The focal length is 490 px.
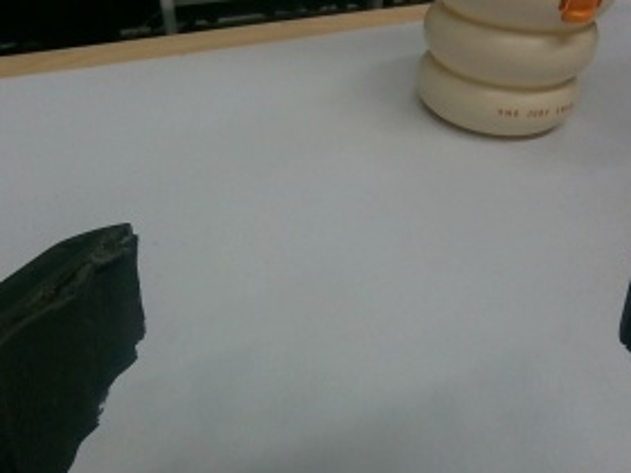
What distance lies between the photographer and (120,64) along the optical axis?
0.369 metres

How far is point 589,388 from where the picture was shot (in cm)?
17.2

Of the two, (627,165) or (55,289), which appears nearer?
(55,289)

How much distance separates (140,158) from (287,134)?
3.35 inches

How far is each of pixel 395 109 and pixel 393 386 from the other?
0.673 ft

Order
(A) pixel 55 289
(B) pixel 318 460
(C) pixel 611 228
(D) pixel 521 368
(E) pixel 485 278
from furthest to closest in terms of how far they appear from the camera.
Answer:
1. (C) pixel 611 228
2. (E) pixel 485 278
3. (D) pixel 521 368
4. (B) pixel 318 460
5. (A) pixel 55 289

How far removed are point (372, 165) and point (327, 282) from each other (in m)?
0.092

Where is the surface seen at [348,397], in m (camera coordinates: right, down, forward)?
(0.012, 0.056, 0.171)

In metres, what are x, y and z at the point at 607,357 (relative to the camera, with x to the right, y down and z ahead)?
(0.112, 0.046, 0.182)

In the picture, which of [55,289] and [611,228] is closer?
[55,289]

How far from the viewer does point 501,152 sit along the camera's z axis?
11.27 inches

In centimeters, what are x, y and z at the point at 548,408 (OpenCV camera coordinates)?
(8.1, 6.0, 16.7)

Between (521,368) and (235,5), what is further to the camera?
(235,5)

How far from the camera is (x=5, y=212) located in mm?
241

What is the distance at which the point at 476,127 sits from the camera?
29.1 cm

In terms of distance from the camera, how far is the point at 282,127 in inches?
11.93

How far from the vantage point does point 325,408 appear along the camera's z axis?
16.7 centimetres

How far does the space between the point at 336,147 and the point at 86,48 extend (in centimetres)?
28.5

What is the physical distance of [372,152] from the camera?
284 millimetres

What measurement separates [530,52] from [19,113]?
0.308 meters

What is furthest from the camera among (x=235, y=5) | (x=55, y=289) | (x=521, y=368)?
(x=235, y=5)

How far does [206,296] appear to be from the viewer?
0.204 m

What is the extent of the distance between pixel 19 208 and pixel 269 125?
143mm
